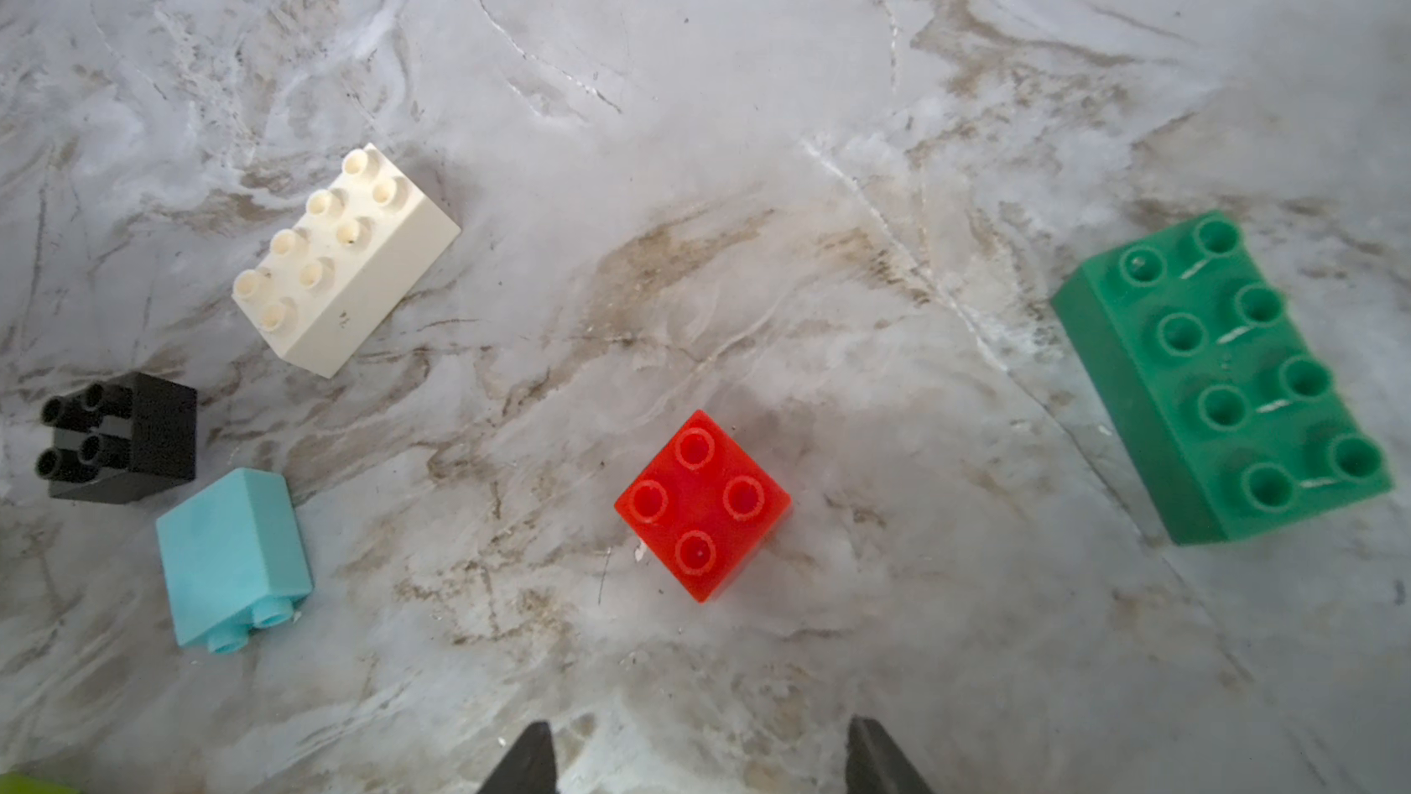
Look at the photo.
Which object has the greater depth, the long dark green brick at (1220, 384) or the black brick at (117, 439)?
the black brick
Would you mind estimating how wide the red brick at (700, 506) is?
approx. 1.3 inches
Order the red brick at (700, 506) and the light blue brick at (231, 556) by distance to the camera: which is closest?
the red brick
